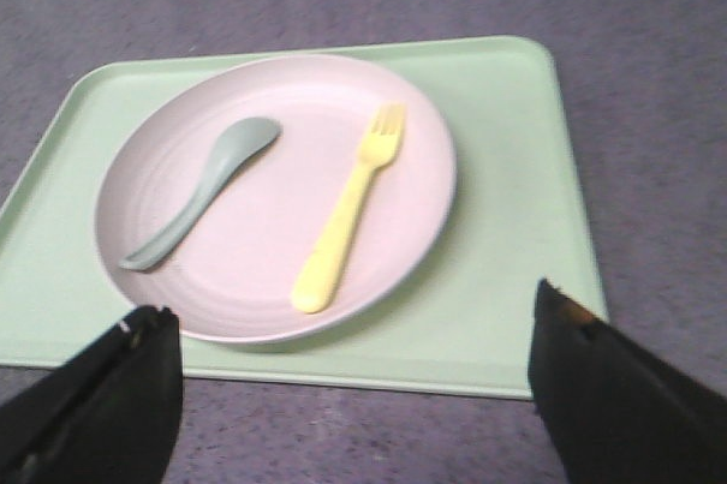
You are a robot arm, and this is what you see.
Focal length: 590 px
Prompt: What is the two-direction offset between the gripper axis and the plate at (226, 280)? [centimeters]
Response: left: 7.1 centimeters / down: 10.7 centimeters

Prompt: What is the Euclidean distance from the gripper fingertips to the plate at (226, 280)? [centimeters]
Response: 24.7 centimeters

